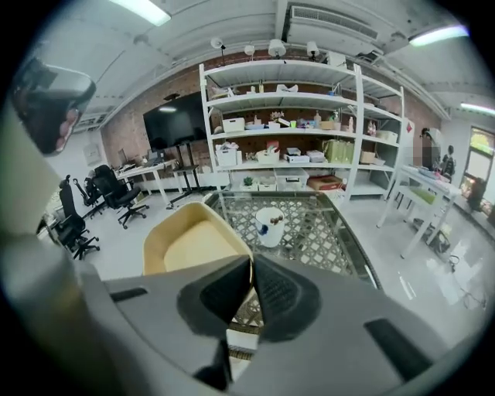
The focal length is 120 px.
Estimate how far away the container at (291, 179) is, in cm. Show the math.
Physical size ≈ 39.2 cm
Edge pixels: (276, 179), (307, 179)
Size in the image = 307 - 276 = 31 px
Depth = focal length * physical size / size in the image = 120 * 39.2 / 31 = 151.7 cm
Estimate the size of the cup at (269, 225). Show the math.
Physical size ≈ 10.8 cm
Edge pixels: (269, 207), (269, 247)
Size in the image = 247 - 207 = 40 px
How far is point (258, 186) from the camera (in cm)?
161.1
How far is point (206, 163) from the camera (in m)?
2.230
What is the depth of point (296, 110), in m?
1.572
